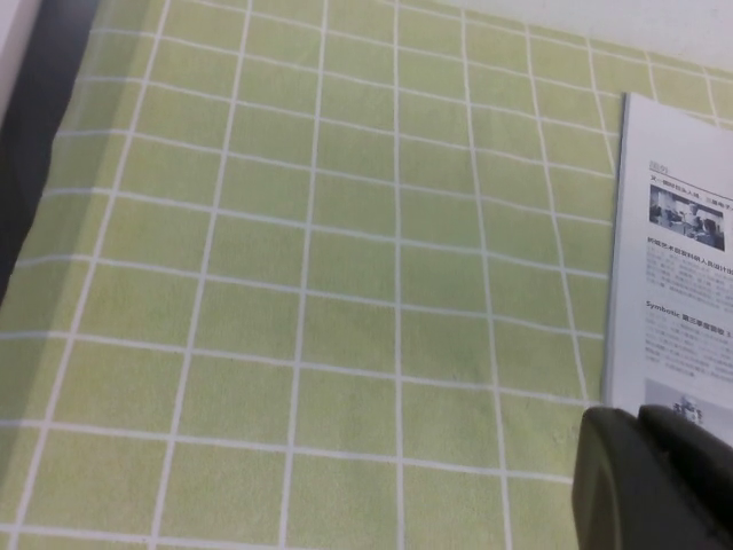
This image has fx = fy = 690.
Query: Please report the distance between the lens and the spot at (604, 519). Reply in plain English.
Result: Somewhere near 9.7 cm.
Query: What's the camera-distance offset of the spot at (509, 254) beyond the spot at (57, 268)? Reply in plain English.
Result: 7.4 cm behind.
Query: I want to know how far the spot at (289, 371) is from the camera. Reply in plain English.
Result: I'd say 33.8 cm.
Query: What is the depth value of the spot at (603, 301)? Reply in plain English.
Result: Maybe 41.2 cm.
